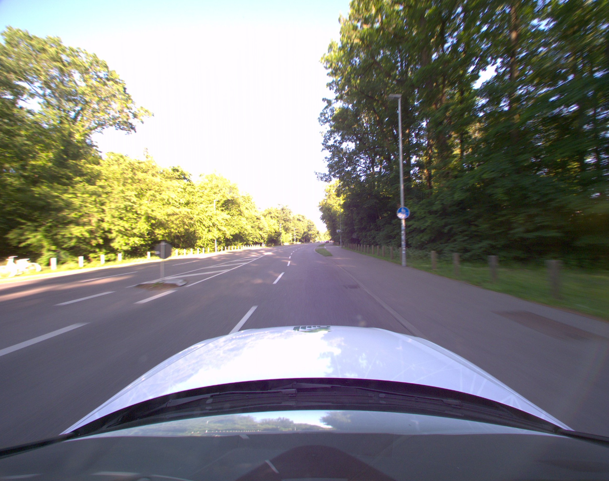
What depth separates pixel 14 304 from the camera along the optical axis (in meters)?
5.91

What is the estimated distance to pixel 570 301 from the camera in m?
4.56

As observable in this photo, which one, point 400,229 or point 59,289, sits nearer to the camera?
point 59,289

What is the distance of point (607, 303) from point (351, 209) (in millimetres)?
22910

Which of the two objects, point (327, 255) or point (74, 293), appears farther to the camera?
point (327, 255)

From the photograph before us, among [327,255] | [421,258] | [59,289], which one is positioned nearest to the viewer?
[59,289]

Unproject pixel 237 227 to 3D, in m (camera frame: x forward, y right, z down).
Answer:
(42.18, -13.18, -2.10)

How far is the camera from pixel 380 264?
41.7 feet

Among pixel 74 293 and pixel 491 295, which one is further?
pixel 74 293

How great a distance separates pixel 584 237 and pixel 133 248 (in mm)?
31277

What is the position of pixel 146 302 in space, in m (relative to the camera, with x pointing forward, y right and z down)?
(5.80, -4.14, 1.60)

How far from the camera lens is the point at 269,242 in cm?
7665

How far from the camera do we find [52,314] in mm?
4966

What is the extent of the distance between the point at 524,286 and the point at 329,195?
60074 millimetres

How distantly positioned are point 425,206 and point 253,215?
5116cm

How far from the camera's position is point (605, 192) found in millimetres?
7061

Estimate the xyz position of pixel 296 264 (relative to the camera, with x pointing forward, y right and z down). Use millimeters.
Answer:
(14833, -774, 1596)

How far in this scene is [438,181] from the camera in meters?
13.7

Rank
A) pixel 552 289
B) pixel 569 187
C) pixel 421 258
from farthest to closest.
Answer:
pixel 421 258, pixel 569 187, pixel 552 289

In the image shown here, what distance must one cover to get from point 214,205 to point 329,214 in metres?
31.4

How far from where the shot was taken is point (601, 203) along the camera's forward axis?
6.15m

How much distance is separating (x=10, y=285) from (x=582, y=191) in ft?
68.4

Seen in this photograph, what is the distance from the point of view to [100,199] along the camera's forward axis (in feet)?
70.5
